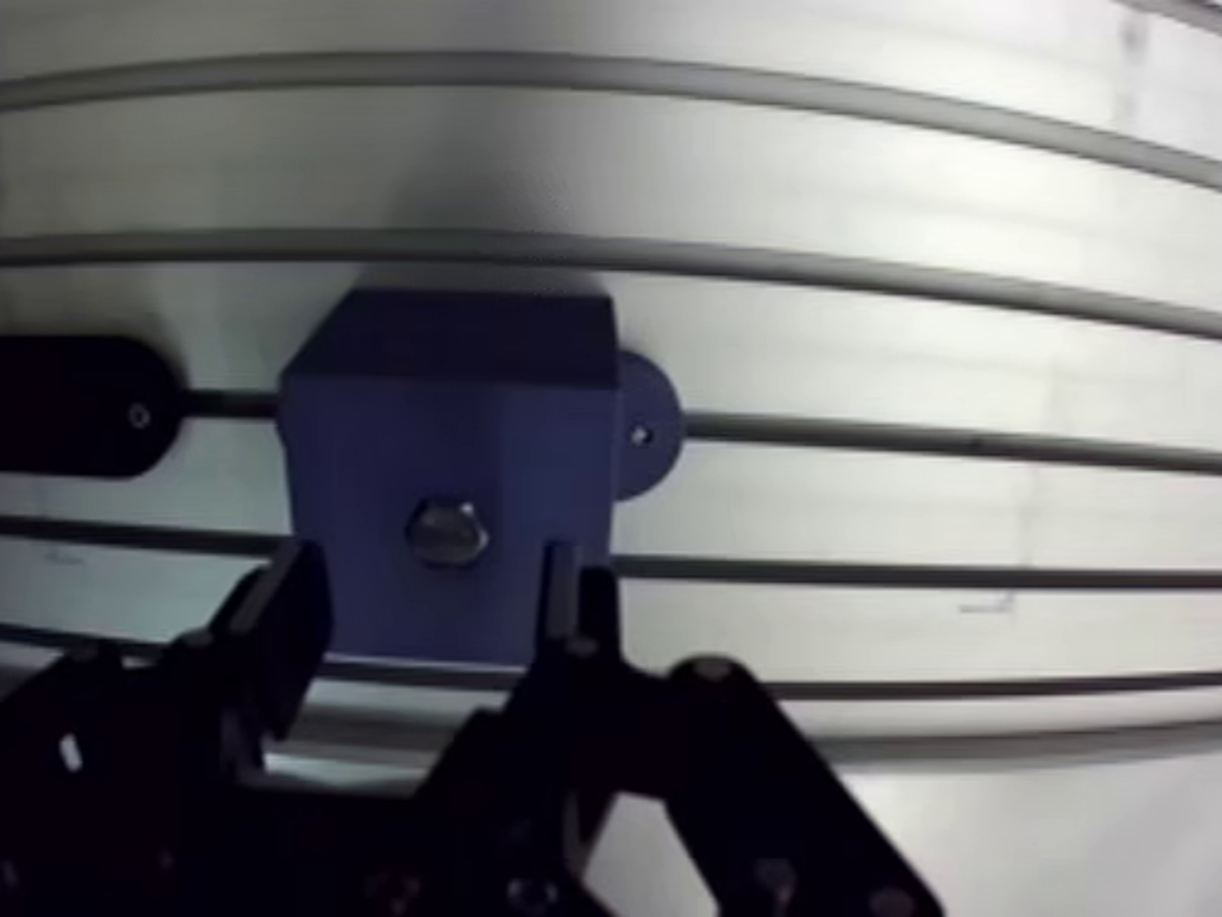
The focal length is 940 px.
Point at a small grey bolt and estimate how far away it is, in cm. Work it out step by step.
Position in the image: (447, 535)
Endpoints: (406, 534), (486, 534)
Size in the image = 486 - 406 = 80 px
True size ≈ 1.8 cm
Distance from the camera = focal length × true size / size in the image = 940 × 1.8 / 80 = 21.1 cm
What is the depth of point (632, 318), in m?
0.261
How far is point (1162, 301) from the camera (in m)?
0.257
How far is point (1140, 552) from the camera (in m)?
0.300
